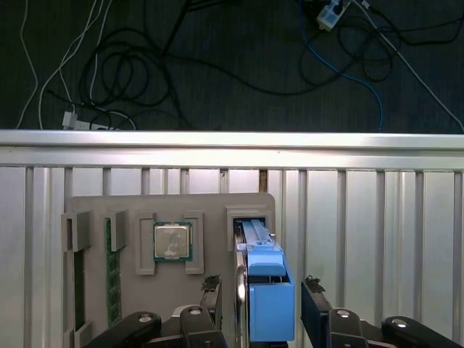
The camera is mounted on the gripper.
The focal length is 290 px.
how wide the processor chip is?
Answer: 3.4cm
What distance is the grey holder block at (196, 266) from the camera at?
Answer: 27.2cm
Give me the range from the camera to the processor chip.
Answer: 26.9cm
